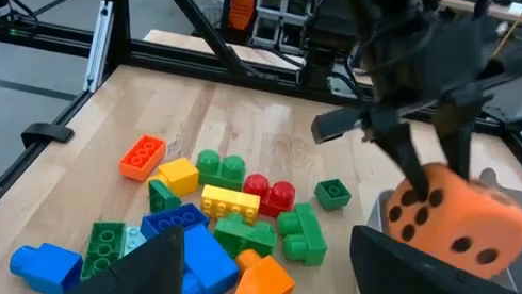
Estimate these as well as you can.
What's the fingertip-to-target distance if the target is the small blue brick near x=47, y=265? Round it. Answer: About 10 in
So how far away from us is the green brick near x=222, y=174 in this picture? Round it. Answer: About 17 in
Is the green brick near x=222, y=174 leftwards compared to the claw? Answer yes or no. Answer: Yes
